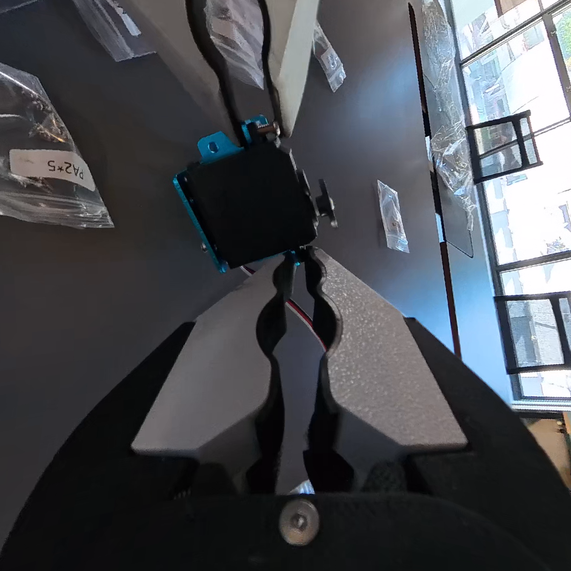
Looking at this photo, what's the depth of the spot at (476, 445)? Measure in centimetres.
6.2 cm
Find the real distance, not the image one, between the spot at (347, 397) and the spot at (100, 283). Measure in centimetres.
10.5 cm
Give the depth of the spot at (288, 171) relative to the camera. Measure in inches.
4.9 in
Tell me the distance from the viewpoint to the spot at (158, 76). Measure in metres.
0.168 m
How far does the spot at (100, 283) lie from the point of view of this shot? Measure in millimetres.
132 mm
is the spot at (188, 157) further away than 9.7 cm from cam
yep
